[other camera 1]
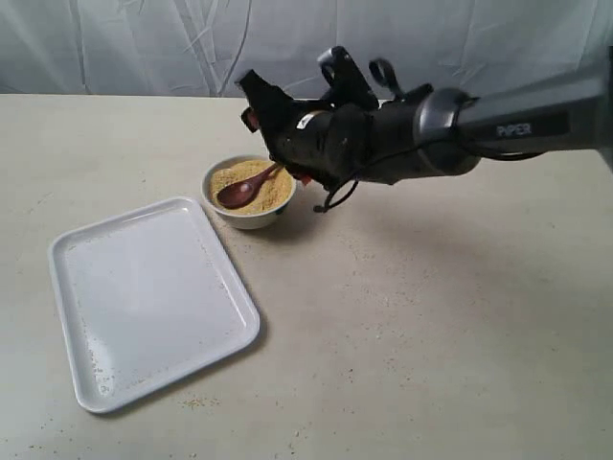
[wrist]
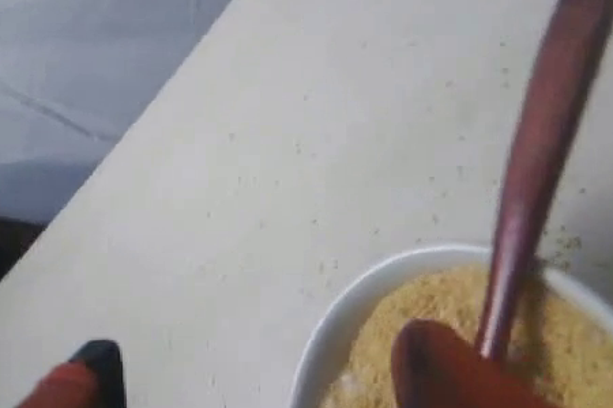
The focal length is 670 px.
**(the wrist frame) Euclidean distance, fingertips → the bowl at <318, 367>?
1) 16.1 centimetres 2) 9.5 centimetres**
2) 9.5 centimetres

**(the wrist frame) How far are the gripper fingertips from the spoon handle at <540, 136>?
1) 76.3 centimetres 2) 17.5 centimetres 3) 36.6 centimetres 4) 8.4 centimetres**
4) 8.4 centimetres

